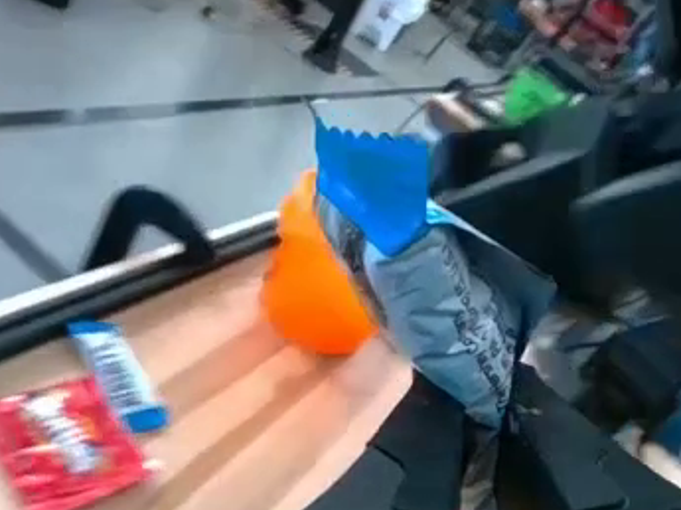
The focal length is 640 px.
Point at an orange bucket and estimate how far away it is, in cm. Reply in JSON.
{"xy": [312, 303], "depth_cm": 54.2}
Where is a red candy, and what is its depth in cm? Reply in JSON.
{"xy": [66, 451], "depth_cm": 36.2}
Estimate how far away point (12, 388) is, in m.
0.38
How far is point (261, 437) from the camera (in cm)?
46.2
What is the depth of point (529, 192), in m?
0.14
